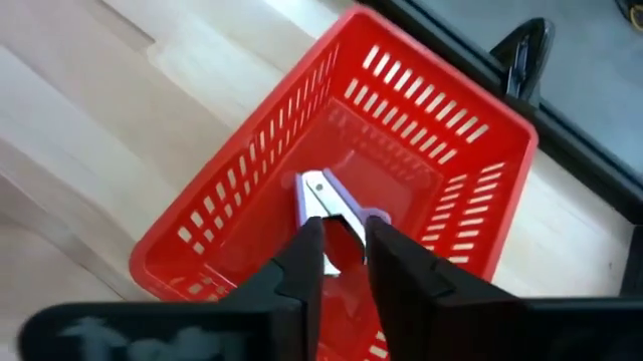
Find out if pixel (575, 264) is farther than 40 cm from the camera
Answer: no
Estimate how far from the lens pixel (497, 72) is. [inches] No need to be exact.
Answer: 9
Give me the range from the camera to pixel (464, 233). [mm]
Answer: 158
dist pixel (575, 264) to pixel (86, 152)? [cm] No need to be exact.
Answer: 30
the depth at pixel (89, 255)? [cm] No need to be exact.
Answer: 15
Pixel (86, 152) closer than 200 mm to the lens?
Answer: yes
